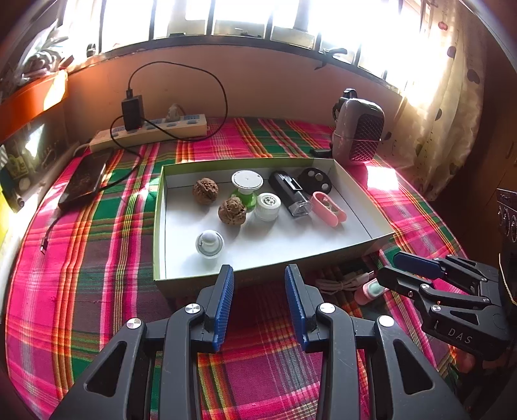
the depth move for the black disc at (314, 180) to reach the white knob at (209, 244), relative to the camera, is closer
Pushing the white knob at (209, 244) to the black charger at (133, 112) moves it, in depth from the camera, farther
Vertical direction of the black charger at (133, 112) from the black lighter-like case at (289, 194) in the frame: up
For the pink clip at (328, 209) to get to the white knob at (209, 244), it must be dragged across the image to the left.
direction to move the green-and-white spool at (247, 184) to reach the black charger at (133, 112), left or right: left
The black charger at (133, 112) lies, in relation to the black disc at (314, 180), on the left side of it in the image.
